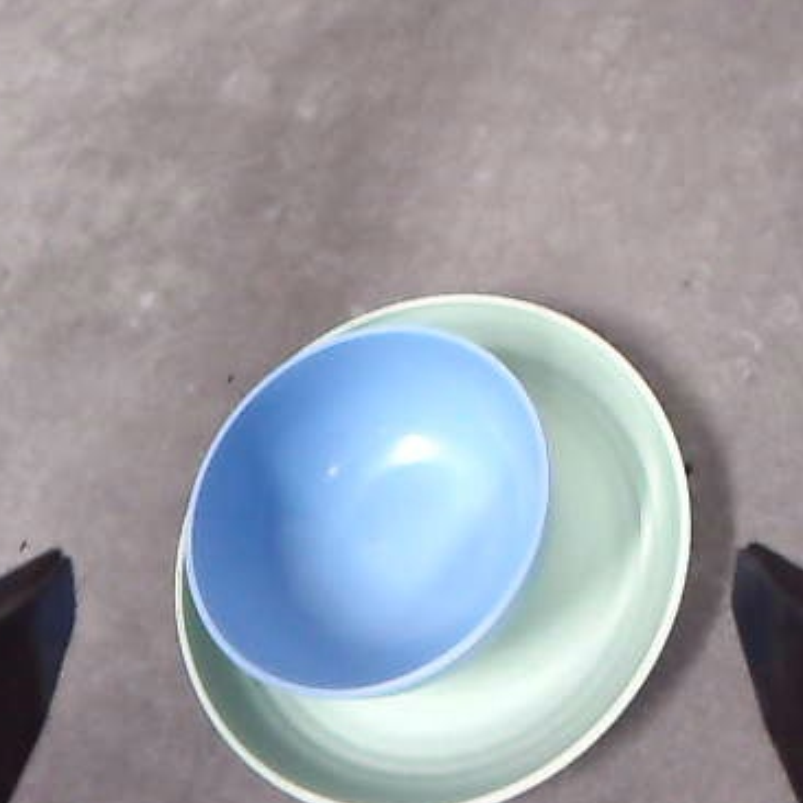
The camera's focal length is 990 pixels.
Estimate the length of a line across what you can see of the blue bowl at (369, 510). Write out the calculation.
Physical size ≈ 13.2 cm
Edge pixels: (355, 695), (382, 330)
Size in the image = √((382 - 355)² + (695 - 330)²) = 366 px
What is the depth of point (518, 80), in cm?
49.7
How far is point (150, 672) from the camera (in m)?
0.40
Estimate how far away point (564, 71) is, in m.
0.49
